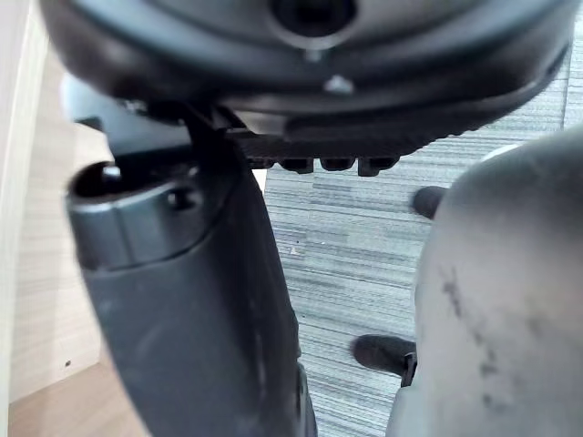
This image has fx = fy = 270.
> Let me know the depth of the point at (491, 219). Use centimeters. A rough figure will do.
Approximately 7 cm.
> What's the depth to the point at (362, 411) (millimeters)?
Approximately 598 mm.
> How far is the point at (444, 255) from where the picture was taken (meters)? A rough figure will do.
Approximately 0.08 m.
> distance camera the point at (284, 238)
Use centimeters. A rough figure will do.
Approximately 66 cm.
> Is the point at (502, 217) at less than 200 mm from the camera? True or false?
True.
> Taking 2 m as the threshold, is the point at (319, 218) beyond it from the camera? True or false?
False.
